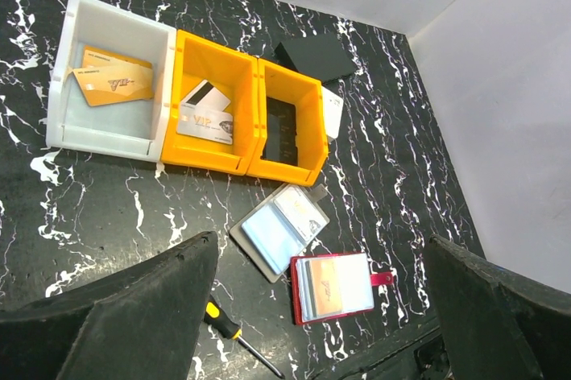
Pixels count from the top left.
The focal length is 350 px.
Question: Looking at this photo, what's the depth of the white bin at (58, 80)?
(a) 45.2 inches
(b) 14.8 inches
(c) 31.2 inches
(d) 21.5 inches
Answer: b

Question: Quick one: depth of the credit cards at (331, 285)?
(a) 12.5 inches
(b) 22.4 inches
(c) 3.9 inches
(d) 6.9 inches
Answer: b

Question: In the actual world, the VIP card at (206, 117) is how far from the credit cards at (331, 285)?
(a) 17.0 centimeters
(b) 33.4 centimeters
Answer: b

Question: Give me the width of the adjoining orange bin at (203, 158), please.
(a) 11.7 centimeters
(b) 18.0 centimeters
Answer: a

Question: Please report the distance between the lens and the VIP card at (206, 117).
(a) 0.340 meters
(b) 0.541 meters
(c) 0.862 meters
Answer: b

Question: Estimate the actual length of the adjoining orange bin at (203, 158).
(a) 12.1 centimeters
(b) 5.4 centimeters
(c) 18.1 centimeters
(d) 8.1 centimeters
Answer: c

